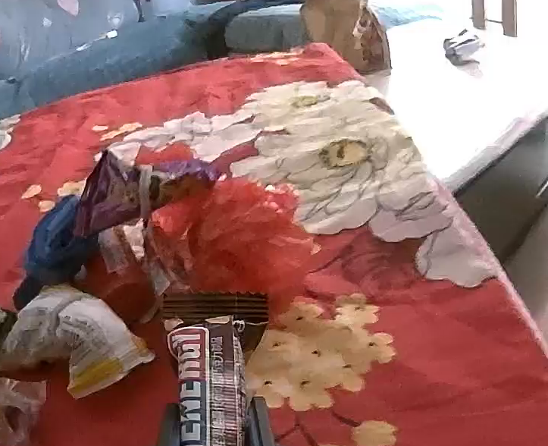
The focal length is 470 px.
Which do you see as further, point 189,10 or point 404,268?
point 189,10

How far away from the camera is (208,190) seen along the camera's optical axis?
9.54 inches

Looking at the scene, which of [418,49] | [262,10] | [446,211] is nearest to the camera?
[446,211]

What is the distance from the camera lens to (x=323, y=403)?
0.607ft

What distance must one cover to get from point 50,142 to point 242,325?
0.49 metres

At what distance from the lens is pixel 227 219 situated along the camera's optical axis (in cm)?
21.5

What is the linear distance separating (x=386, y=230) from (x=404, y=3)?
1.88 m

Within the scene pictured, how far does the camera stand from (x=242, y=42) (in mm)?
2012

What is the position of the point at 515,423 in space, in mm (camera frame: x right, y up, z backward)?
(102, -76, -161)

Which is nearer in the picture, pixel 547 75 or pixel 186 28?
pixel 547 75

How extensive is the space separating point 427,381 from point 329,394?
1.71 inches

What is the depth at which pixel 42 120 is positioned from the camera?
635 mm

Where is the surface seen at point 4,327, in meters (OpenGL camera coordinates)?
(-0.156, -0.056, -0.234)

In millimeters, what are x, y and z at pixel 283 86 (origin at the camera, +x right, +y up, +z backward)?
(15, 163, -543)

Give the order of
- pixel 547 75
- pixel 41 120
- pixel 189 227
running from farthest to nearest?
pixel 547 75, pixel 41 120, pixel 189 227

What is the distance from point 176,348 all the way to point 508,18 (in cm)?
255.5

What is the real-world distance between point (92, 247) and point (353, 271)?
5.81 inches

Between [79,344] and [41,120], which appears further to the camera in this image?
[41,120]

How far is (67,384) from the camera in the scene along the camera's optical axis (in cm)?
20.3

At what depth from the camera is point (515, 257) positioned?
1114mm

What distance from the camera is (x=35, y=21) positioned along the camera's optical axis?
2196 mm

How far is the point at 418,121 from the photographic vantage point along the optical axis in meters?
0.81

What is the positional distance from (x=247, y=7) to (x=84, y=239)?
2.11 m
